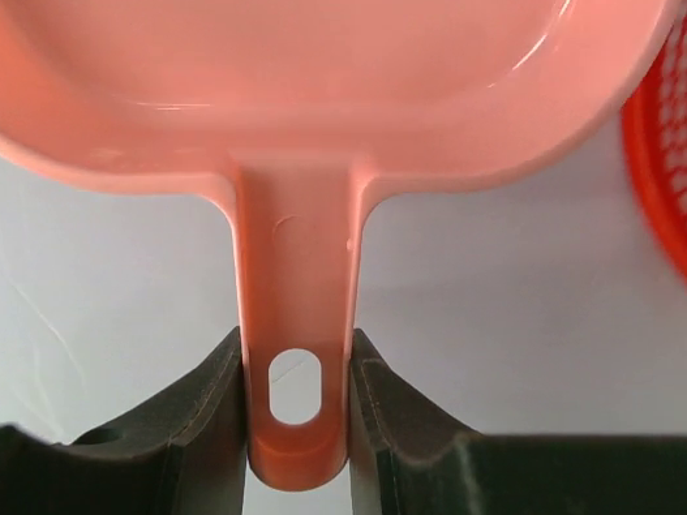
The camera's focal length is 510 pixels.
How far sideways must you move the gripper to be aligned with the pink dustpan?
left: 0.1 centimeters
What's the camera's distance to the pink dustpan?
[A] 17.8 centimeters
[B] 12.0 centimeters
[B]
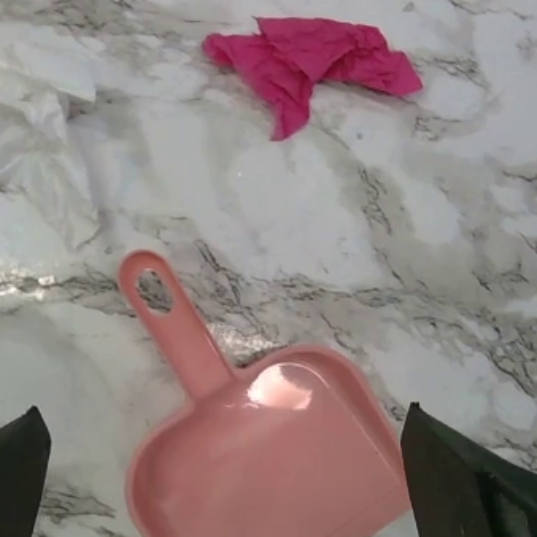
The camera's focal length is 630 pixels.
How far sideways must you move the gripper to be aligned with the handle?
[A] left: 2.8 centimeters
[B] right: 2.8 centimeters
[A]
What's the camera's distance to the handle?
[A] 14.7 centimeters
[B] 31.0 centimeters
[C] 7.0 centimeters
[B]
